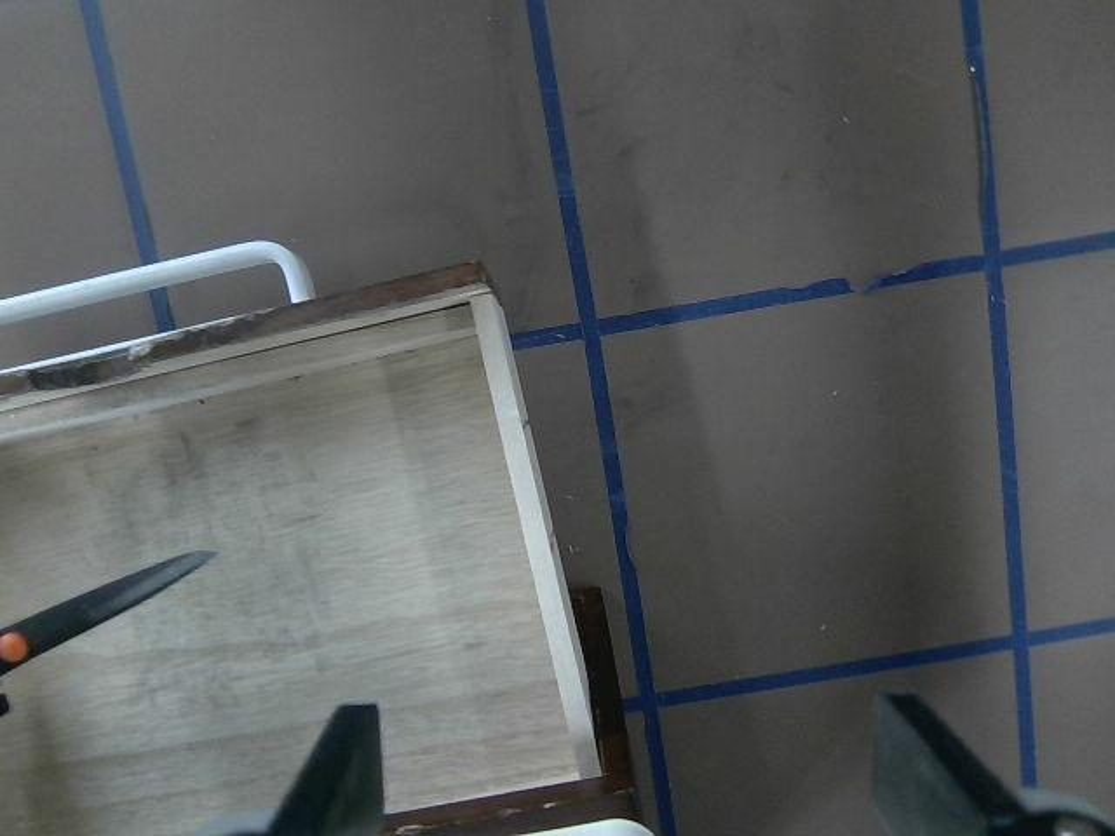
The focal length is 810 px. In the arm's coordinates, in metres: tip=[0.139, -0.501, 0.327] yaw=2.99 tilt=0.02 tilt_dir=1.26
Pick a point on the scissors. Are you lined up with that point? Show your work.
Scissors: pixel (25, 640)
Going straight down, the gripper lands at: (585, 452)
Gap right in the picture ≈ -0.201 m
Gap up in the picture ≈ -0.030 m
Picture right, in the arm's axes = (cos(yaw), sin(yaw)) = (cos(2.99), sin(2.99)) = (-0.989, 0.151)
Picture up, in the arm's axes = (-sin(yaw), cos(yaw)) = (-0.151, -0.989)
Move = gap right × picture right + gap up × picture up = -0.201 × (-0.989, 0.151) + (-0.030) × (-0.151, -0.989) = (0.203, -0.001) m
New position = tip + move = (0.139, -0.501) + (0.203, -0.001) = (0.342, -0.502) m
Length of the move = √(0.203² + (-0.001)²) = 0.203 m
Lined up (within 0.02 m)? 0.203 ≥ 0.02, so no
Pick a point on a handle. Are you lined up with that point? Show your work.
Handle: pixel (253, 253)
Going straight down, the gripper lands at: (585, 452)
Gap right in the picture ≈ -0.140 m
Gap up in the picture ≈ 0.108 m
Picture right, in the arm's axes = (cos(yaw), sin(yaw)) = (cos(2.99), sin(2.99)) = (-0.989, 0.151)
Picture up, in the arm's axes = (-sin(yaw), cos(yaw)) = (-0.151, -0.989)
Move = gap right × picture right + gap up × picture up = -0.140 × (-0.989, 0.151) + 0.108 × (-0.151, -0.989) = (0.122, -0.128) m
New position = tip + move = (0.139, -0.501) + (0.122, -0.128) = (0.261, -0.629) m
Length of the move = √(0.122² + (-0.128)²) = 0.177 m
Lined up (within 0.02 m)? 0.177 ≥ 0.02, so no
